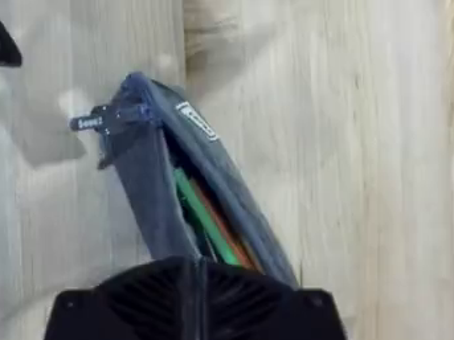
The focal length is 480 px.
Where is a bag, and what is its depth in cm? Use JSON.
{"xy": [188, 193], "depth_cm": 36.2}
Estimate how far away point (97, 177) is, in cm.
39.3
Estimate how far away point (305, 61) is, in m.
0.41
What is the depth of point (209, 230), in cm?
36.4
